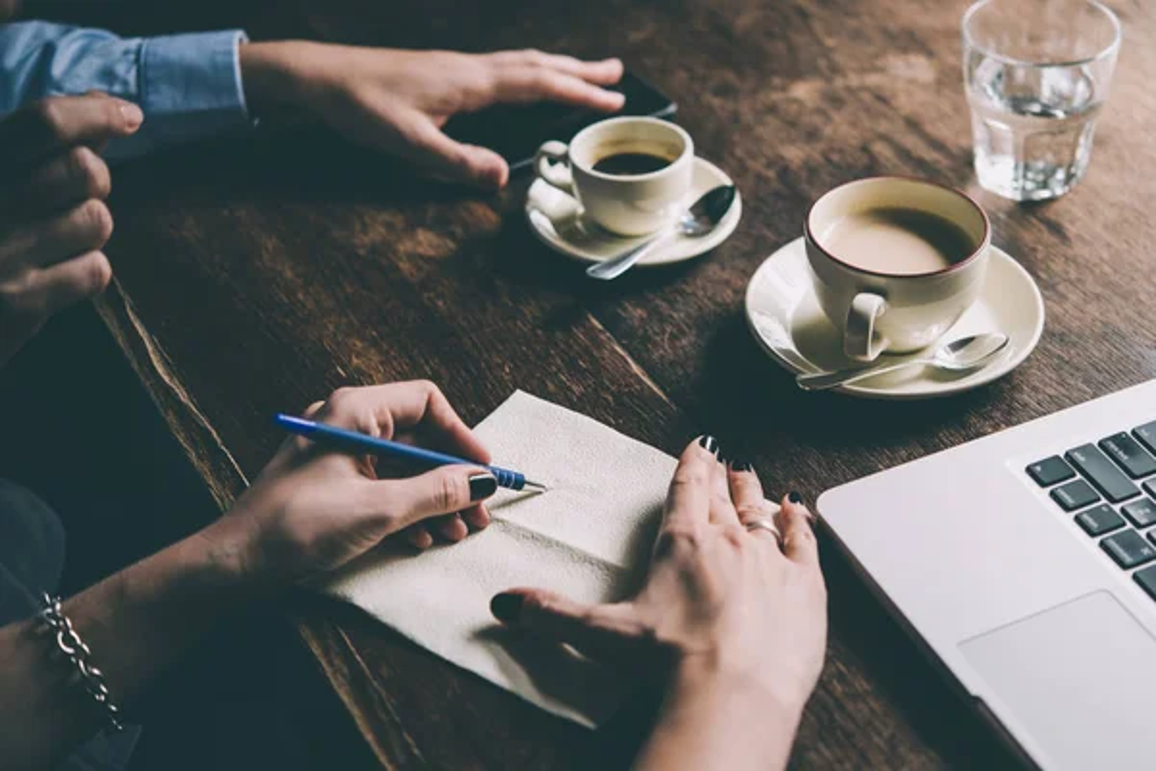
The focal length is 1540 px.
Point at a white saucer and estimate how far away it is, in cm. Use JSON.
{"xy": [823, 344], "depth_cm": 79.5}
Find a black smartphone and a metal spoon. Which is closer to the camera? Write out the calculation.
Black smartphone: at (550, 122), depth ~ 97.2 cm
Metal spoon: at (939, 361), depth ~ 76.4 cm
Depths: 76.4 < 97.2
Answer: metal spoon
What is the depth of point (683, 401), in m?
0.778
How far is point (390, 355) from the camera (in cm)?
82.0
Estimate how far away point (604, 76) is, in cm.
99.6
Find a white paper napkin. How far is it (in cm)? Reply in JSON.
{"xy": [530, 554], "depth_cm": 70.5}
